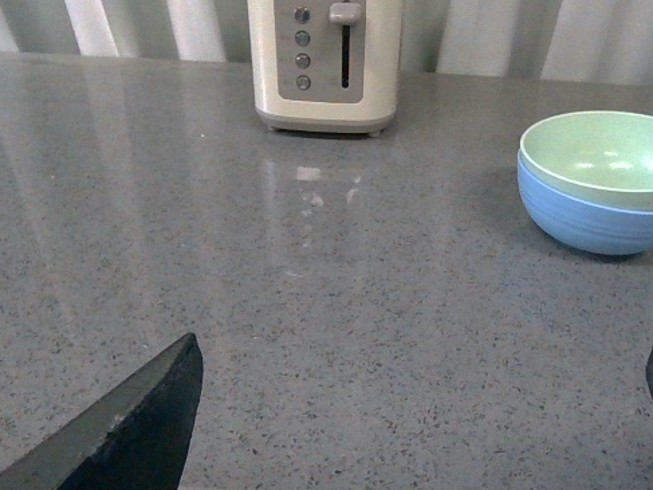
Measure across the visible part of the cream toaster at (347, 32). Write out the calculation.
Actual size ≈ 14.2 cm
Edge pixels: (250, 27), (401, 35)
Size in the image = √((401 - 250)² + (35 - 27)²) = 151 px
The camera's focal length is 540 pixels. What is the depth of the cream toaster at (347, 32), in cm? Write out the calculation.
Distance = focal length × actual size / size in the image = 540 × 14.2 / 151 = 50.8 cm
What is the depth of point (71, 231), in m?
0.394
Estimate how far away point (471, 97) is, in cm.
71.1
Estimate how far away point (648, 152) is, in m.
0.427
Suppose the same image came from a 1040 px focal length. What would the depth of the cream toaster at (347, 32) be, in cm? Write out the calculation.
Distance = focal length × actual size / size in the image = 1040 × 14.2 / 151 = 97.8 cm
